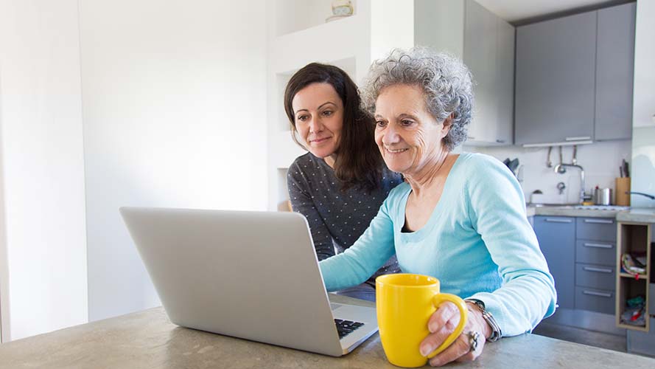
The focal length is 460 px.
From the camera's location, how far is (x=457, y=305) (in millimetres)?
605

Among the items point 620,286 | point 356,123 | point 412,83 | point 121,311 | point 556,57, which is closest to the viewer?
point 412,83

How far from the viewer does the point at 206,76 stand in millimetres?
2361

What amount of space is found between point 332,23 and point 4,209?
166cm

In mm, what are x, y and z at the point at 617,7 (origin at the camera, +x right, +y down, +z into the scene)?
(2089, -1278, 3342)

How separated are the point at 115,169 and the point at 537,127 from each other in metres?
3.21

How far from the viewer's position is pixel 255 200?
2635 millimetres

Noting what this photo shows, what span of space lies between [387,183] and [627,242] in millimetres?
2475

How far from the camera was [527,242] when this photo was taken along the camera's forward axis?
82cm

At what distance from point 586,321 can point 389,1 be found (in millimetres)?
2606

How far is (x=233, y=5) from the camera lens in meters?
2.49

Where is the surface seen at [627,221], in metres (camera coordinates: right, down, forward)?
(1.85, 0.23, 2.86)

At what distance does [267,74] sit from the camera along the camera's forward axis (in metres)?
2.71

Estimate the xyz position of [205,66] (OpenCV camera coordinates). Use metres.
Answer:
(-0.62, -0.60, 2.35)

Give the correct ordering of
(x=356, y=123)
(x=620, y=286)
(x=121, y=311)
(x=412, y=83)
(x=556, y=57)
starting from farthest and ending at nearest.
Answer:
1. (x=556, y=57)
2. (x=620, y=286)
3. (x=121, y=311)
4. (x=356, y=123)
5. (x=412, y=83)

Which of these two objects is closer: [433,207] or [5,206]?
[433,207]

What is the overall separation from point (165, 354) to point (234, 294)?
0.44ft

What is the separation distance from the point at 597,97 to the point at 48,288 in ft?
12.1

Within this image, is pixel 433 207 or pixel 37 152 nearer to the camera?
pixel 433 207

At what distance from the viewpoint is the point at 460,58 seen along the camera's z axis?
315 cm

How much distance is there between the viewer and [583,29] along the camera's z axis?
3523mm

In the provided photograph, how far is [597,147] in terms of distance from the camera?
144 inches

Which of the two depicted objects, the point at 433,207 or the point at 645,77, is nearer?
the point at 433,207
